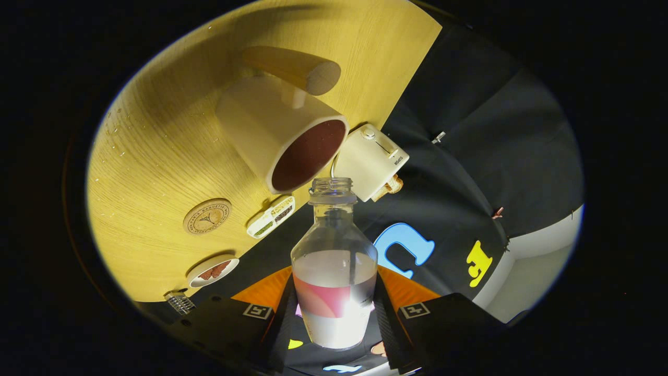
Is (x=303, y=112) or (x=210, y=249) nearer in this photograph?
(x=303, y=112)

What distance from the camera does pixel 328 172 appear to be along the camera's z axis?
0.554 m

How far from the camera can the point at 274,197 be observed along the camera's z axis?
35.6 centimetres

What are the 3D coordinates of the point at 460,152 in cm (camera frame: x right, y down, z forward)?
(79.4, -31.9, 88.4)

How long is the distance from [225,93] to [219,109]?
1.8 cm

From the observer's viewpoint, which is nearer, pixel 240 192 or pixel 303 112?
pixel 303 112

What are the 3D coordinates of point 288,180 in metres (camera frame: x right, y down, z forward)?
(-0.039, -0.012, 0.128)

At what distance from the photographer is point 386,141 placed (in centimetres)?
43.2

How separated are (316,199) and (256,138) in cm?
5.9

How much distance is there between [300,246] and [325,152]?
91 mm

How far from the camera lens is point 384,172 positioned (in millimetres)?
410

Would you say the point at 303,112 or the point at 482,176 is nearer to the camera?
the point at 303,112

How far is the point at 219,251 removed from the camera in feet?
1.011

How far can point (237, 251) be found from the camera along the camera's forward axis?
0.395 m

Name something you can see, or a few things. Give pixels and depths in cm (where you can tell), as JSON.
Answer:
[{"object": "small dish", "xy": [212, 270]}, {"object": "cup", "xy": [284, 136], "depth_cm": 8.5}, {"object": "clear bottle", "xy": [334, 272]}, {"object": "round wooden coaster", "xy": [206, 215], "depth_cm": 18.9}, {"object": "wooden handle", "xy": [291, 68]}, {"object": "white toaster-like appliance", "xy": [371, 161], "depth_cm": 41.1}]

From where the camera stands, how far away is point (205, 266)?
10.23 inches

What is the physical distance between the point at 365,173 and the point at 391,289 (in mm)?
372

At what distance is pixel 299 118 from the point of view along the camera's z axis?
88 mm
